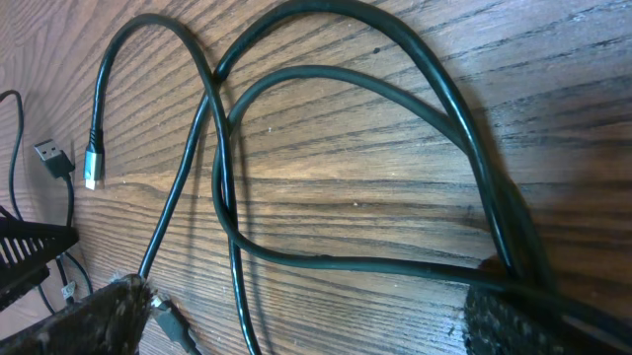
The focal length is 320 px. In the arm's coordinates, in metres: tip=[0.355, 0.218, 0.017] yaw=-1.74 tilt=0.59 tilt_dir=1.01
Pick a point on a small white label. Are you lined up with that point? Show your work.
Small white label: at (69, 289)
Where the gripper would land: (352, 257)
Gap right in the picture ≈ -0.301 m
Gap up in the picture ≈ -0.120 m
Picture right, in the arm's axes = (cos(yaw), sin(yaw)) = (cos(-1.74), sin(-1.74)) = (-0.168, -0.986)
Picture up, in the arm's axes = (-sin(yaw), cos(yaw)) = (0.986, -0.168)
Move = gap right × picture right + gap up × picture up = -0.301 × (-0.168, -0.986) + (-0.120) × (0.986, -0.168) = (-0.068, 0.317) m
Target = tip + move = (0.355, 0.218) + (-0.068, 0.317) = (0.287, 0.535) m
Length of the move = √((-0.068)² + 0.317²) = 0.324 m
Lined up (within 0.02 m)? 0.324 ≥ 0.02, so no
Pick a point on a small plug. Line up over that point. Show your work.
Small plug: at (53, 157)
Where the gripper would land: (352, 257)
Gap right in the picture ≈ -0.263 m
Gap up in the picture ≈ 0.014 m
Picture right, in the arm's axes = (cos(yaw), sin(yaw)) = (cos(-1.74), sin(-1.74)) = (-0.168, -0.986)
Picture up, in the arm's axes = (-sin(yaw), cos(yaw)) = (0.986, -0.168)
Move = gap right × picture right + gap up × picture up = -0.263 × (-0.168, -0.986) + 0.014 × (0.986, -0.168) = (0.058, 0.257) m
Target = tip + move = (0.355, 0.218) + (0.058, 0.257) = (0.413, 0.475) m
Length of the move = √(0.058² + 0.257²) = 0.263 m
Lined up already (within 0.02 m)? 0.263 ≥ 0.02, so no
